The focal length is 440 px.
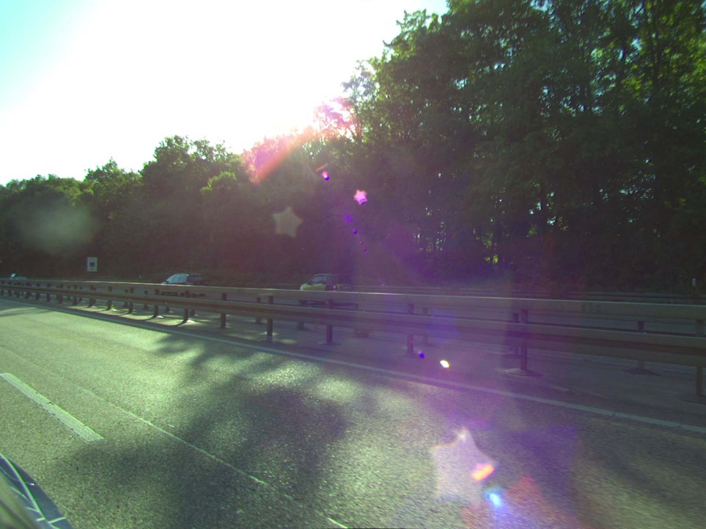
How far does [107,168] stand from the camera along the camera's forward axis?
61331 mm

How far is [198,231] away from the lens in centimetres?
5070

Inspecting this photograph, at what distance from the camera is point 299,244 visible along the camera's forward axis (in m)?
34.6

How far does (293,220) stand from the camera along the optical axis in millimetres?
33020

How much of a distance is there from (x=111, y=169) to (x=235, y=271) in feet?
106

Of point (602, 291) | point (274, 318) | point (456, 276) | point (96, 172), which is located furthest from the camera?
point (96, 172)

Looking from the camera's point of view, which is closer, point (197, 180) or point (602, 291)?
point (602, 291)

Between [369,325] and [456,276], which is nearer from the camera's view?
[369,325]

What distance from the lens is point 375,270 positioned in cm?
3181

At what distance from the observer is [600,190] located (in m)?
20.9

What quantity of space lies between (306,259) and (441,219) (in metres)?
15.5

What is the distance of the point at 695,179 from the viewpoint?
16.5 meters

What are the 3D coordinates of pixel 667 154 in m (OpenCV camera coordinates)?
(12.81, -4.36, 17.40)

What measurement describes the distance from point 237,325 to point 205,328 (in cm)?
148

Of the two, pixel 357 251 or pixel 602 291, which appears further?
pixel 357 251

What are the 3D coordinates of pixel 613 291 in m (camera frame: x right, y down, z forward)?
(12.09, 1.19, 19.93)

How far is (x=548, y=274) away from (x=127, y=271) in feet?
167

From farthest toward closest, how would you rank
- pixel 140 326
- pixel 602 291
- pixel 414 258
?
pixel 414 258 → pixel 602 291 → pixel 140 326

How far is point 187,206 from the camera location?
168 ft

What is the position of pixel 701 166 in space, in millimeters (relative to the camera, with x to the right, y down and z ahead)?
(14504, -3944, 17713)

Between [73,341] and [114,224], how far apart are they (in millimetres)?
51774

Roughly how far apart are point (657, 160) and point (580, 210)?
3.58m

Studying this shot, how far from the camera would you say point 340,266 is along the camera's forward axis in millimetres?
33985
